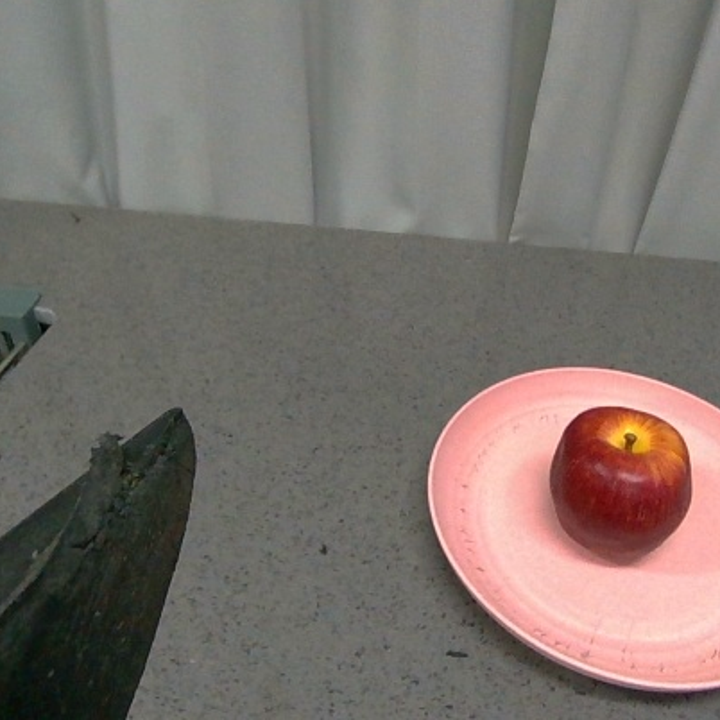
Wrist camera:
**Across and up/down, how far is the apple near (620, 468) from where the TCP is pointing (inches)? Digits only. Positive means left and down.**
-3.8, +7.6

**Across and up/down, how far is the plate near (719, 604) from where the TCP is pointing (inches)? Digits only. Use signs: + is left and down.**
-6.1, +10.6

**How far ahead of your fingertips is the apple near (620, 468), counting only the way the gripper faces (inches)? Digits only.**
7.8

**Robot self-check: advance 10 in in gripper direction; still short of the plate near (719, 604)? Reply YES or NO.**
NO

